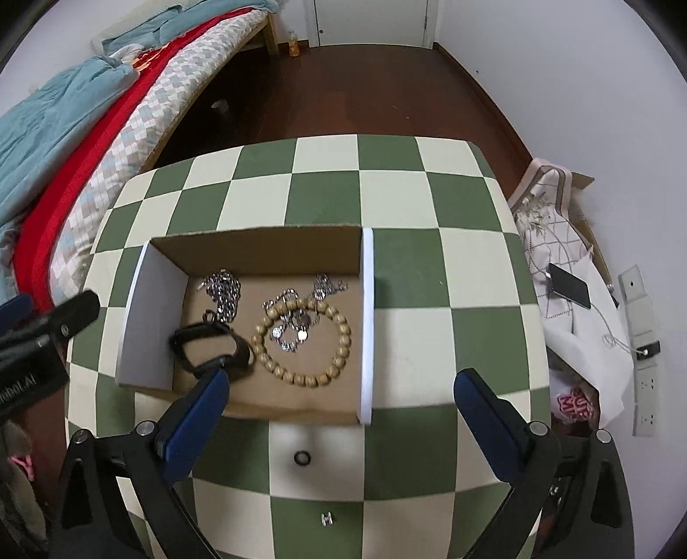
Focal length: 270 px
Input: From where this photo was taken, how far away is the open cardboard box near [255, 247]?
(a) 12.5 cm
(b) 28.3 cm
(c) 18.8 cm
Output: c
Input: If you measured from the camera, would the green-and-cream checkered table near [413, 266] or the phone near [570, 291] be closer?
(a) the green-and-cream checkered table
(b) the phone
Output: a
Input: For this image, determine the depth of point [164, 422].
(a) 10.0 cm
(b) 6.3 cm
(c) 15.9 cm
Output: b
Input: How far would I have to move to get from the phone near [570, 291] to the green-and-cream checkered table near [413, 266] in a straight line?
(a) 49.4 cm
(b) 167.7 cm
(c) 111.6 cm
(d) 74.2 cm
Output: a
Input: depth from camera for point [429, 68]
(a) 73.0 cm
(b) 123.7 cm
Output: b
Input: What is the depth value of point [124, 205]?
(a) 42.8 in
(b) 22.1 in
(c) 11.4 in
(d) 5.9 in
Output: c
